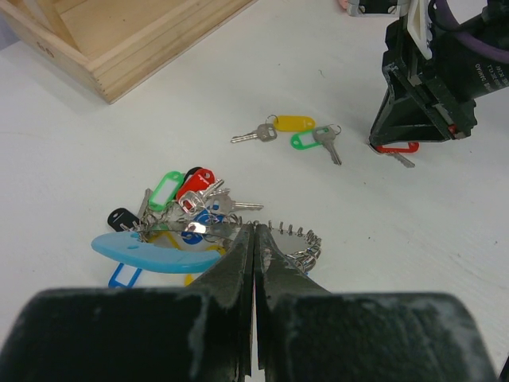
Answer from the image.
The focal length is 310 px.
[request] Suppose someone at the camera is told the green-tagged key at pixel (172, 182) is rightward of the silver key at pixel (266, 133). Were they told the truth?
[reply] No
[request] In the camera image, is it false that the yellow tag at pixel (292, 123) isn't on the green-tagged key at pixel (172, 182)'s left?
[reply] No
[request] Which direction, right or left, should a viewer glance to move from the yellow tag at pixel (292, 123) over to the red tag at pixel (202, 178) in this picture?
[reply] Left
